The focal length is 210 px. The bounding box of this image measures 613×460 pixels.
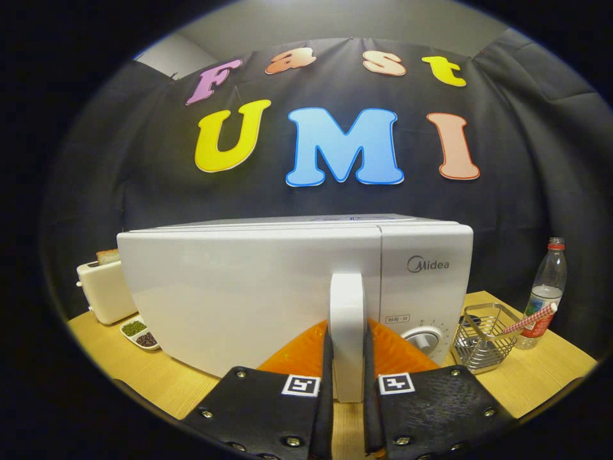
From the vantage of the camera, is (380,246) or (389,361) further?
(380,246)

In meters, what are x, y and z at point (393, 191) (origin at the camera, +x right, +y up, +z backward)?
(0.234, 0.125, -0.529)

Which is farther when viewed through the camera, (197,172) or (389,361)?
(197,172)

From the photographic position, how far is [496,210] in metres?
0.449

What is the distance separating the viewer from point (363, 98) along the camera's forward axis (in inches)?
21.39

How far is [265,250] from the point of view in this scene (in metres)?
0.140

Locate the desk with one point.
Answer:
(541, 377)

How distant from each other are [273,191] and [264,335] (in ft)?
1.666

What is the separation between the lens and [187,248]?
0.155 metres

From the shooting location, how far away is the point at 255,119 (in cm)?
61.6

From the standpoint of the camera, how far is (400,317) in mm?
126

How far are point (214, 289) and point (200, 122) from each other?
837 mm

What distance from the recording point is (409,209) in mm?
519

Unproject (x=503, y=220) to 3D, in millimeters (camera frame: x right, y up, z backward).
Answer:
(599, 45, -434)

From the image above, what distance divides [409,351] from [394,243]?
0.077 meters

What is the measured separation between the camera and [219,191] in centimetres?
63.7

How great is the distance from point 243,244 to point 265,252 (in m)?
0.018

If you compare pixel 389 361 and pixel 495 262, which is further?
pixel 495 262
